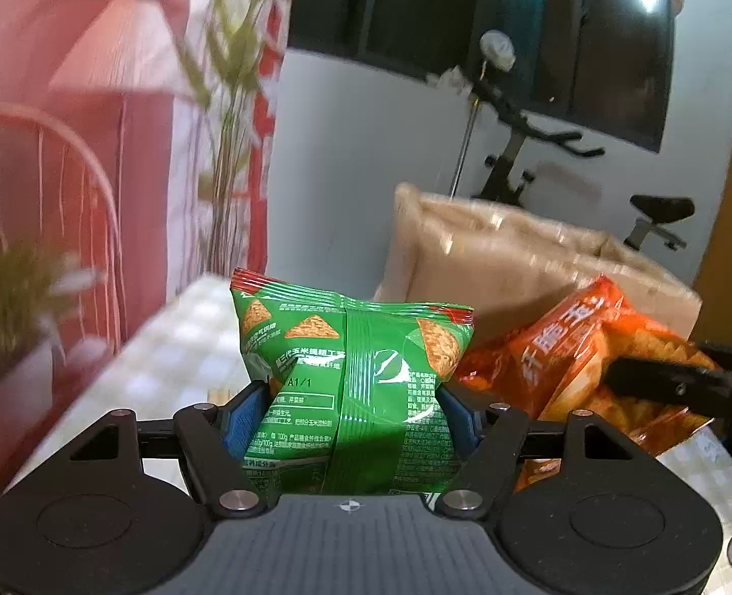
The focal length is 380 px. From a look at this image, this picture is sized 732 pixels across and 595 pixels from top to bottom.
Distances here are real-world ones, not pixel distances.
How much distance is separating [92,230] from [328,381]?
1.311 feet

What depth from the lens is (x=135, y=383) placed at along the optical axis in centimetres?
36.4

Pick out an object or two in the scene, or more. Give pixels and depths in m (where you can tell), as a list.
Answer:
- green chip bag (353, 362): 0.123 m
- potted plant (7, 311)
- checkered tablecloth (175, 346): 0.439 m
- orange bag (586, 356)
- exercise bike (503, 173): 1.349 m

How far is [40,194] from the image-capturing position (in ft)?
0.850

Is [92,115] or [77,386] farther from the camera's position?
[77,386]

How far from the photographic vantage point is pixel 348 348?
0.126 meters

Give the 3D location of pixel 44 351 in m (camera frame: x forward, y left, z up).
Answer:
(0.301, 0.349, -0.059)

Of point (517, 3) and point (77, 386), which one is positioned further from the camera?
point (517, 3)

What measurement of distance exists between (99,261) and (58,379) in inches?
6.00

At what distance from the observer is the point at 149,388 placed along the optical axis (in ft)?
1.191

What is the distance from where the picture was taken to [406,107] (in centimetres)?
140.3

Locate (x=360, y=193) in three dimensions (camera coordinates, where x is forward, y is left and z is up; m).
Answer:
(1.436, 0.020, 0.400)

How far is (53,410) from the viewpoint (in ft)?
1.041

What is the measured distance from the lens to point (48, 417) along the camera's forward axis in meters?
0.307

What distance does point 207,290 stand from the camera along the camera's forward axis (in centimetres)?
58.0

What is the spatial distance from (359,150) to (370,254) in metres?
0.449

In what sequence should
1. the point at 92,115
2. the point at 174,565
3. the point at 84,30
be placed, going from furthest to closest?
1. the point at 92,115
2. the point at 84,30
3. the point at 174,565

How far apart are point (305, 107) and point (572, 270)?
43.86 inches
